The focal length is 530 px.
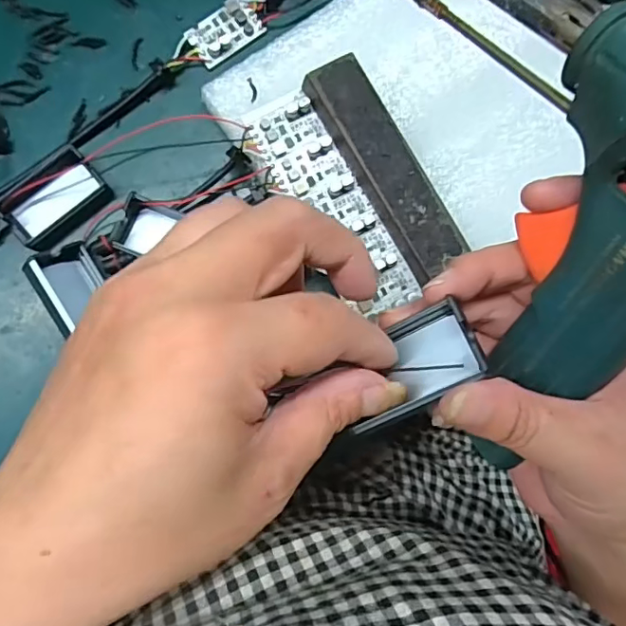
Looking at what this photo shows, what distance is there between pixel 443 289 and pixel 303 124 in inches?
5.88

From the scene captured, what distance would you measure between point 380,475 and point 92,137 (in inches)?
10.71

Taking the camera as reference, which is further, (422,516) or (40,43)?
(422,516)

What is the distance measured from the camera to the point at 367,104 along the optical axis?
274mm

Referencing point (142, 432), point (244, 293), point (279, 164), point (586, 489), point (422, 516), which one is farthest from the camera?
point (422, 516)

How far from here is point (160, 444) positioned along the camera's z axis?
0.117 meters

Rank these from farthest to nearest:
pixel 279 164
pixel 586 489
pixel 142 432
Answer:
pixel 279 164 > pixel 586 489 > pixel 142 432

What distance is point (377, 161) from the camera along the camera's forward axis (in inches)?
10.75

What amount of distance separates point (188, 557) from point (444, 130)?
0.833ft

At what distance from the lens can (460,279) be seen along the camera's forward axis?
0.592 feet

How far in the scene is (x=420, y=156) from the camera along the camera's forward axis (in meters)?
0.294

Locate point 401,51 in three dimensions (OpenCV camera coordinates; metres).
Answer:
(0.049, -0.145, 0.295)

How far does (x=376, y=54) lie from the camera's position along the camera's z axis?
293 mm

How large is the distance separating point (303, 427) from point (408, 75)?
224 millimetres

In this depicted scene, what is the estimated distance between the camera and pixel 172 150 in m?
0.298

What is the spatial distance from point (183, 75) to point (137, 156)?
2.06 inches

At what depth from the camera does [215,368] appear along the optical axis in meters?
0.120

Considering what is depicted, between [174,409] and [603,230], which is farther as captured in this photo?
[603,230]

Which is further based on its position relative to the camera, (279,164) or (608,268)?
(279,164)

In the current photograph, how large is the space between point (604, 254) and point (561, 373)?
1.65 inches

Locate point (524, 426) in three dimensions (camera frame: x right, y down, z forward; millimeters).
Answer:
(67, 36, 169)

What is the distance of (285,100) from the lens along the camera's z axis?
0.937 feet

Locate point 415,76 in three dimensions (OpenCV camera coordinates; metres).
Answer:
(0.057, -0.131, 0.296)
